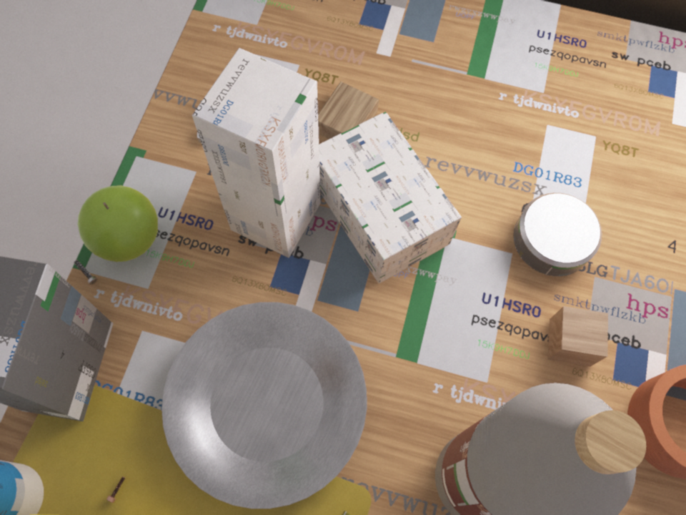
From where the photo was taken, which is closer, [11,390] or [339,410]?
[11,390]

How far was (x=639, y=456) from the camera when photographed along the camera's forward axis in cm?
32.4

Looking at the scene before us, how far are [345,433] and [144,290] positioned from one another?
0.254 m

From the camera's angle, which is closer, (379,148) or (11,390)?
(11,390)

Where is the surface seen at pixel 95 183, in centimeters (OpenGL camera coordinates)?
(-60.2, 18.0, -159.2)

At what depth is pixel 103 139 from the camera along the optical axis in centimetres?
163.9

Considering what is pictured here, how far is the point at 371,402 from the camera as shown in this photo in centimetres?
64.0

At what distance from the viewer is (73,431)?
623 mm

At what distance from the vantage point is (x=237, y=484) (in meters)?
0.593

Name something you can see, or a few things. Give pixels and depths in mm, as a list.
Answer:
- box (384,197): 647 mm

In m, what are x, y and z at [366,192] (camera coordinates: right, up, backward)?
(0.023, 0.064, -0.649)

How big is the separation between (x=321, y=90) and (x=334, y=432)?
39.5 cm

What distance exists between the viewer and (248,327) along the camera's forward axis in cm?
65.0

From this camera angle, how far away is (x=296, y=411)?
63.0 centimetres

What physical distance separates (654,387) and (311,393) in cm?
31.9

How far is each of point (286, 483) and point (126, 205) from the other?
30.5cm

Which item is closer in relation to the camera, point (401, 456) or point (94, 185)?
point (401, 456)

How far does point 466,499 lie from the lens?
501 mm
